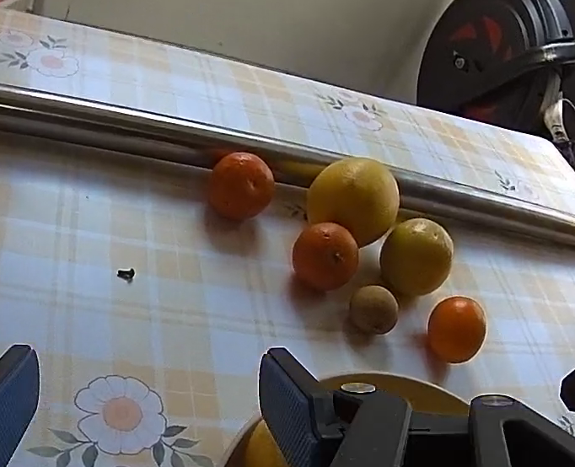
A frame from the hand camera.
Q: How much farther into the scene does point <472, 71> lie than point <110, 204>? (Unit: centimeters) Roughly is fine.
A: 104cm
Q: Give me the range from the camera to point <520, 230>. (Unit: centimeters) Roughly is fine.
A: 50cm
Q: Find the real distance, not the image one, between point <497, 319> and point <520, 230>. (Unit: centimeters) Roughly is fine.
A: 11cm
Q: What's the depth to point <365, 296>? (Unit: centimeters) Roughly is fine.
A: 35cm
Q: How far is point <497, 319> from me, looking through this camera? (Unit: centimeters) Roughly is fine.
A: 42cm
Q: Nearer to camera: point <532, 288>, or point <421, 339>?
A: Point <421, 339>
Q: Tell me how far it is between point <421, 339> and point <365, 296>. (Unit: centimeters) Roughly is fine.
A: 6cm
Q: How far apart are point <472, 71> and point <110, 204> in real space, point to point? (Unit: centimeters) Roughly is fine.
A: 122cm
